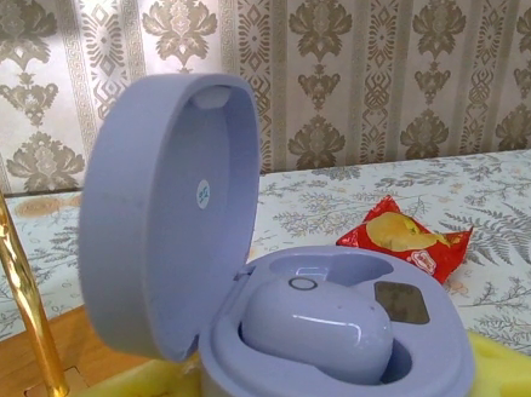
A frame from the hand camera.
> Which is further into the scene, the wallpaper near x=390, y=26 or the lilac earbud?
wallpaper
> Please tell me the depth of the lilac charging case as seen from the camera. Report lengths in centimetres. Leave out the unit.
7.2
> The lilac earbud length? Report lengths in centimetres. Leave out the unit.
2.1
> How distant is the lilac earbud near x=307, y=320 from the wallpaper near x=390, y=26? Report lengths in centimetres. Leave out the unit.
50.5
